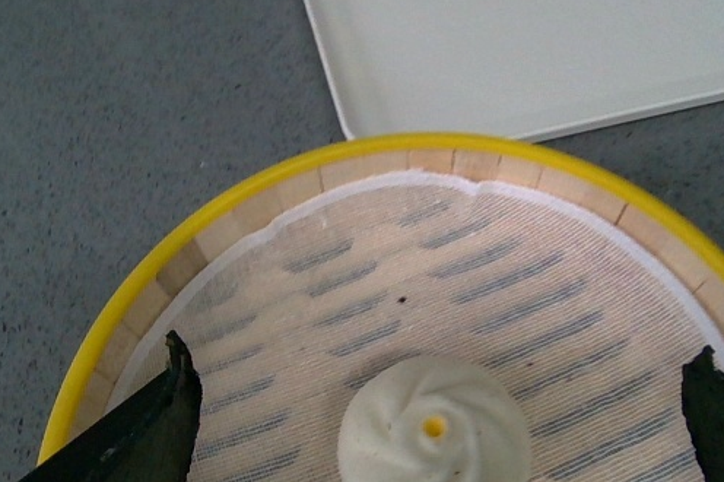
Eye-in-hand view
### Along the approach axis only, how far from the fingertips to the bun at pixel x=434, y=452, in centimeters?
3.3

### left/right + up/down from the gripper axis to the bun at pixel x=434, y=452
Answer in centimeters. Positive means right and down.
(0.5, 5.5)

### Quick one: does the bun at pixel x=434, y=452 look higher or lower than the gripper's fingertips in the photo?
Lower

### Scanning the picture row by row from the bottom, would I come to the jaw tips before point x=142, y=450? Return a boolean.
False

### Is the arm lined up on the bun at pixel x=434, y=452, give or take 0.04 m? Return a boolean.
False

